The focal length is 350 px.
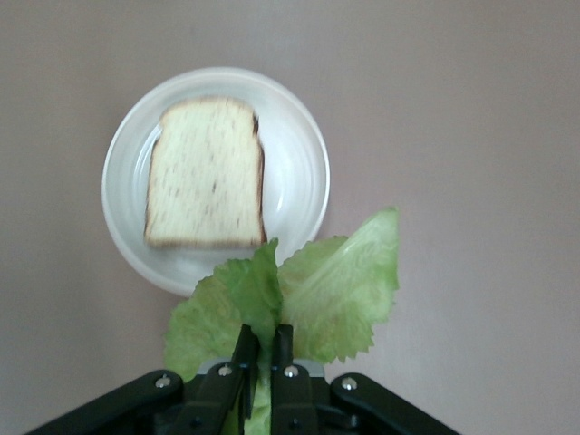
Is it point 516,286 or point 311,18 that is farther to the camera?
point 311,18

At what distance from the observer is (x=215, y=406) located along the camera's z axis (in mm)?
94

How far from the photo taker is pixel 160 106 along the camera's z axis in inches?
12.57

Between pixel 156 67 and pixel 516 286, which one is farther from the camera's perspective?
pixel 156 67

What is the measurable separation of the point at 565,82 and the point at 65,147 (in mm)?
482

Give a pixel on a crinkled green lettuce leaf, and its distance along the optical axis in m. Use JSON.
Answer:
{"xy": [307, 294], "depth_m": 0.165}

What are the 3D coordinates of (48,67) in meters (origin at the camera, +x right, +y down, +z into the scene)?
(-0.245, -0.152, 0.349)

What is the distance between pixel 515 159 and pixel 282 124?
21.7cm

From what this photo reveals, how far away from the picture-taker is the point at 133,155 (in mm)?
317

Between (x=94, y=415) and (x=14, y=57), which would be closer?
(x=94, y=415)

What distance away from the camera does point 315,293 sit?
0.166 metres

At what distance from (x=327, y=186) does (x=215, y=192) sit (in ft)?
0.323

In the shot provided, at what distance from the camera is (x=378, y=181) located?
0.324m

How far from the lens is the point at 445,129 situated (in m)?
0.327

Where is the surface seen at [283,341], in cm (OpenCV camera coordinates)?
(-0.4, 5.0, 14.2)

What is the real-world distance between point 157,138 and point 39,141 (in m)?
0.127

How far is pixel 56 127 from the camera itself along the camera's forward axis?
0.342m

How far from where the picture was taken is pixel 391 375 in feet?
0.995
